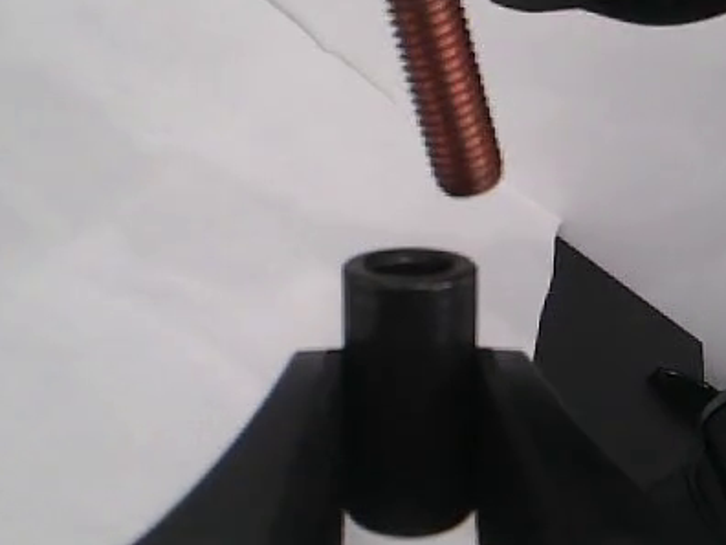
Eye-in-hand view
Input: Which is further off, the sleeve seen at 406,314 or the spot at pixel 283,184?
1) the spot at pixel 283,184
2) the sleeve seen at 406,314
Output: 1
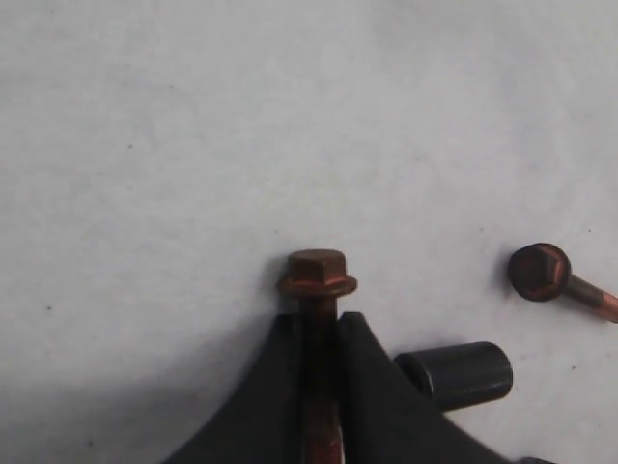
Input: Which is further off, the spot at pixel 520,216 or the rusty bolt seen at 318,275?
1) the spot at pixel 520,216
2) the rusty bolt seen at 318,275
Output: 1
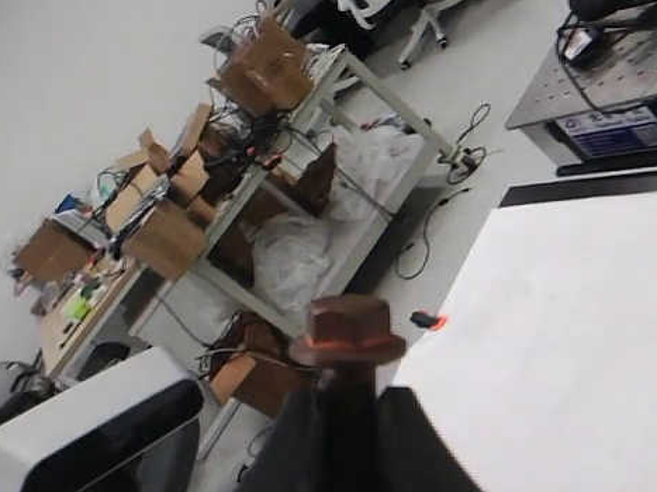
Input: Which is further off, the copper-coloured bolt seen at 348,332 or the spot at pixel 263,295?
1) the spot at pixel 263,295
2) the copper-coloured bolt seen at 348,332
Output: 1
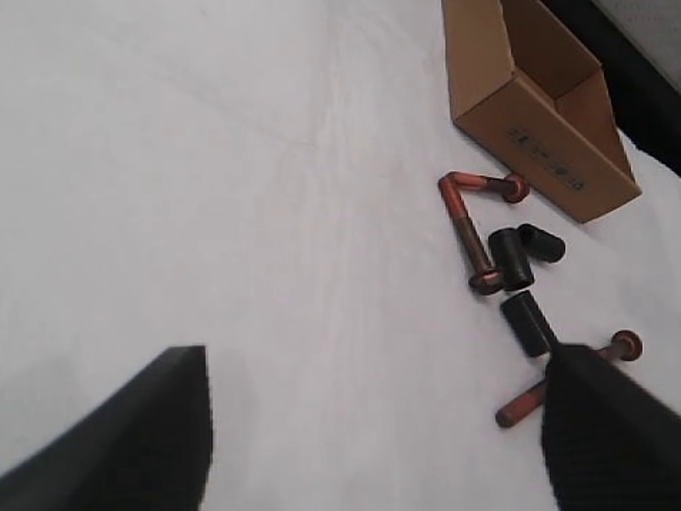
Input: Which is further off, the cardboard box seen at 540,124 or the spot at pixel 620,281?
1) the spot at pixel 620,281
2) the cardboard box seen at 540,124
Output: 1
